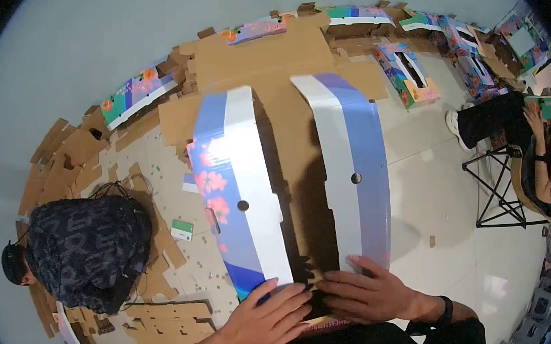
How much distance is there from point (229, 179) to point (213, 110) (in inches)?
4.05

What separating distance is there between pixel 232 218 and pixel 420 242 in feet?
2.97

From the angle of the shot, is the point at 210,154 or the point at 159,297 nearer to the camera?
the point at 210,154

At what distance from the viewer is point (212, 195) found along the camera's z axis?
0.25 m

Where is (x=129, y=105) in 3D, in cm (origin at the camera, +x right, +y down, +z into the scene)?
(-74.6, -36.3, 82.0)

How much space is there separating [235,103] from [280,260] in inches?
8.89

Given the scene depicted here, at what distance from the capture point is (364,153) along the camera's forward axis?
9.67 inches

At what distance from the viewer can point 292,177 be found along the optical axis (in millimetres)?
331

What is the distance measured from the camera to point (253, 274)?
0.27 metres

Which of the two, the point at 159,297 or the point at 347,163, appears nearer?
the point at 347,163

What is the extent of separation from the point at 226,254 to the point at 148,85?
3.119ft

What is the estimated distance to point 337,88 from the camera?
25.5 centimetres

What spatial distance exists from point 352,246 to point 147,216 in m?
0.97

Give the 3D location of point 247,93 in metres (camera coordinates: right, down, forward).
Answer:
(-0.040, -0.117, 0.286)

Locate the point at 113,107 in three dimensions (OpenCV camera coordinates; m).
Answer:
(-0.867, -0.376, 0.817)

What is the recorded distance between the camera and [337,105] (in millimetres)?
237

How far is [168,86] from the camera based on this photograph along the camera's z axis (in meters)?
0.86

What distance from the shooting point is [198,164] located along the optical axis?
0.24m

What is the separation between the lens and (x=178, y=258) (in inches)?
32.60

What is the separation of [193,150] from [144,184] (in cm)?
89.5
